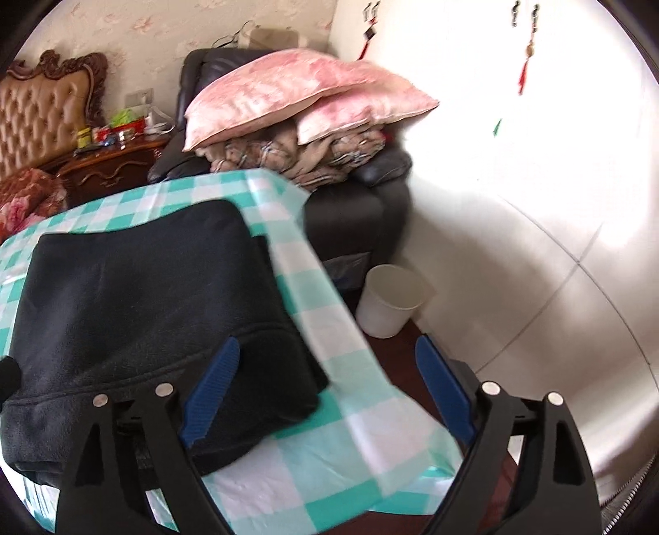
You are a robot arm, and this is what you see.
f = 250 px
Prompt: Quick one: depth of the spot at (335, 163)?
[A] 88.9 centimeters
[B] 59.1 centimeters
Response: A

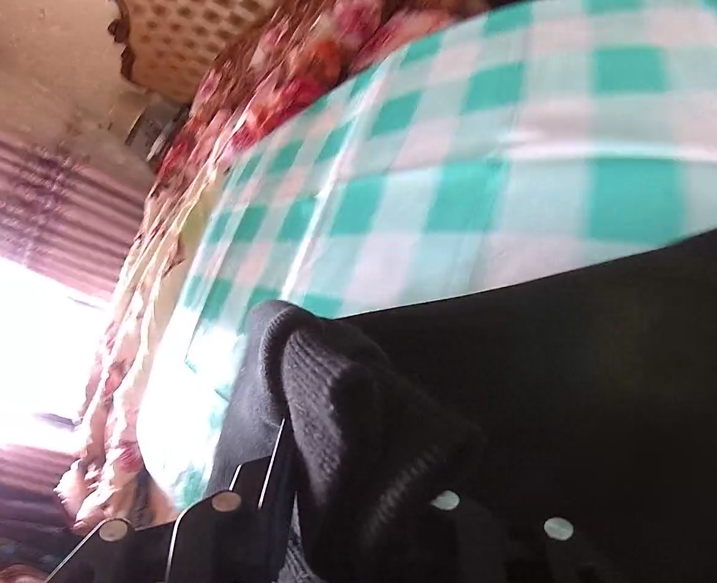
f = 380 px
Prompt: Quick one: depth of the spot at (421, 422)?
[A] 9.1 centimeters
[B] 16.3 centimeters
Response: A

